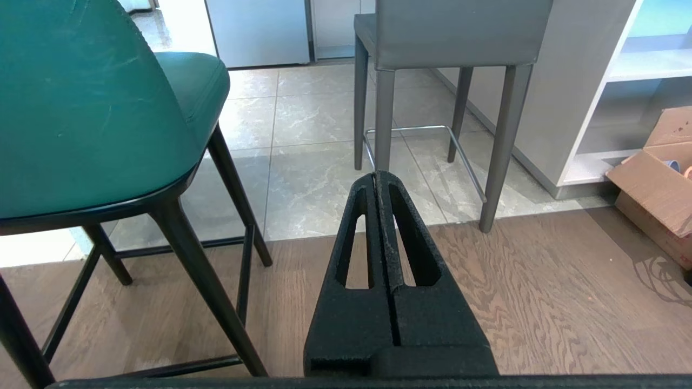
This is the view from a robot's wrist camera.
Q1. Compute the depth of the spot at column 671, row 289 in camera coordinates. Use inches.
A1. Depth: 38.2in.

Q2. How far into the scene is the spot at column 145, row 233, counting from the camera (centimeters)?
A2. Maybe 119.1cm.

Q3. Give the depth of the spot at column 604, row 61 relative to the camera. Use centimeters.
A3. About 93.8cm.

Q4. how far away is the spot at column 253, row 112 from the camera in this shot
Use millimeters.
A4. Roughly 1954mm from the viewpoint.

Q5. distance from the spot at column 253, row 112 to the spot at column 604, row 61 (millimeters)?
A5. roughly 1594mm

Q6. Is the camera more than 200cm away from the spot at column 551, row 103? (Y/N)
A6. N.

